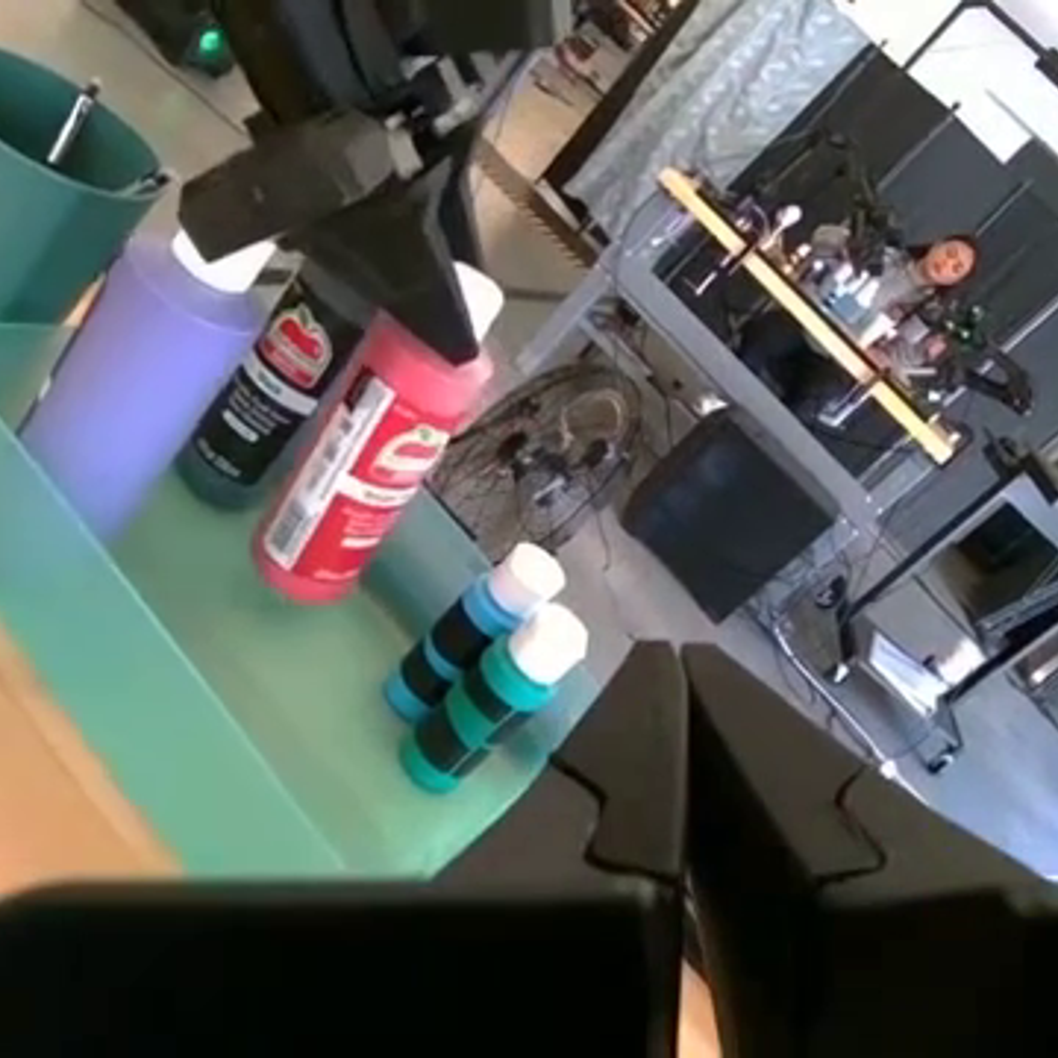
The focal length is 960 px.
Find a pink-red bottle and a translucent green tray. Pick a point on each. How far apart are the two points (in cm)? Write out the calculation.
Pink-red bottle: pixel (401, 407), depth ~ 36.2 cm
Translucent green tray: pixel (139, 671), depth ~ 30.7 cm
Offset across the image ~ 11.8 cm
Depth offset = 36.2 - 30.7 = 5.5 cm
Straight-line distance = sqrt(offset across the image**2 + depth offset**2) = sqrt(11.8**2 + 5.5**2) = 13.0 cm
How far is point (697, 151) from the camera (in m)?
4.931
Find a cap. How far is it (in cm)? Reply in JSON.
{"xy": [530, 577], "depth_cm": 41.4}
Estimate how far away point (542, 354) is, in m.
3.307
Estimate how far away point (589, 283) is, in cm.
325.2
